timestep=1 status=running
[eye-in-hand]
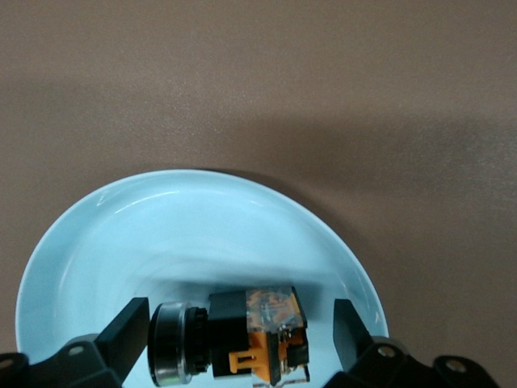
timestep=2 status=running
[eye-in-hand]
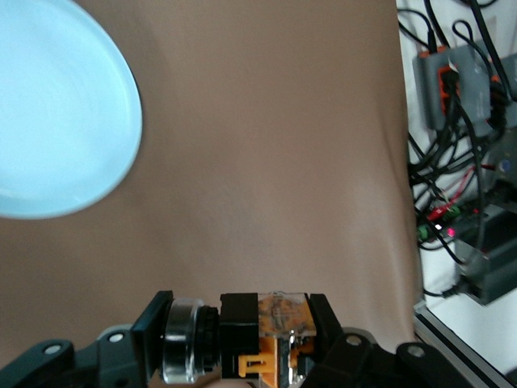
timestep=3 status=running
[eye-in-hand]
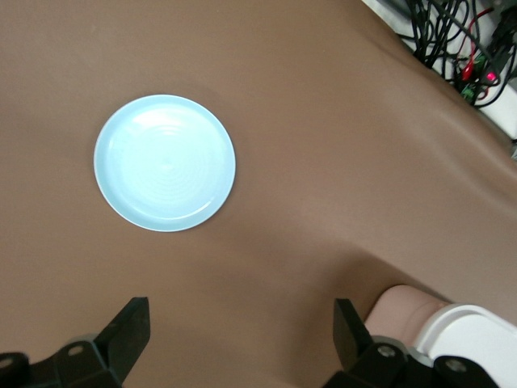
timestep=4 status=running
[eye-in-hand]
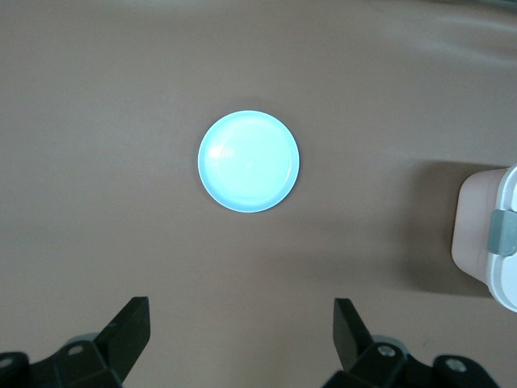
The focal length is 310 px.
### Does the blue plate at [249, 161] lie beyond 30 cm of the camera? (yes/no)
Yes

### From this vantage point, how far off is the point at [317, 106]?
58.7 cm

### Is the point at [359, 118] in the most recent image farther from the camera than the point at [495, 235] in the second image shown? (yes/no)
Yes

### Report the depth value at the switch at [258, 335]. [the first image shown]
12.9 cm

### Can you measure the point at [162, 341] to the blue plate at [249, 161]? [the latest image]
39.0 cm

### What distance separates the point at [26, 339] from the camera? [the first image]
16.0 cm

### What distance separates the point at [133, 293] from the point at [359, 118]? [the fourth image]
54.9 cm

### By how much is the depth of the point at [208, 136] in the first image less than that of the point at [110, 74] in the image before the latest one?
26.6 cm

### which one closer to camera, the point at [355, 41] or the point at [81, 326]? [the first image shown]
The point at [355, 41]

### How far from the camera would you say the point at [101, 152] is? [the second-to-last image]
41.3 cm

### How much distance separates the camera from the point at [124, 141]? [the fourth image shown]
58.7 cm

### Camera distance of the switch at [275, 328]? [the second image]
12.6 cm

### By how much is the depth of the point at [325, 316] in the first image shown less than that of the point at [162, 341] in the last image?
45.7 cm

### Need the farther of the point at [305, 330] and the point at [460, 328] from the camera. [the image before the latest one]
The point at [305, 330]

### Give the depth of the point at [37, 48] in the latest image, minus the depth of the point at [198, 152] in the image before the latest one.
13.0 cm

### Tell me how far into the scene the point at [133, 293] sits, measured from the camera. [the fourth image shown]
60.6 cm

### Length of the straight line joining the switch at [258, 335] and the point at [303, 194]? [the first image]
6.6 cm

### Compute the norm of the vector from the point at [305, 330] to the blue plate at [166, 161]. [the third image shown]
34.9 cm

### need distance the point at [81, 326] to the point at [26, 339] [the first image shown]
2.5 cm

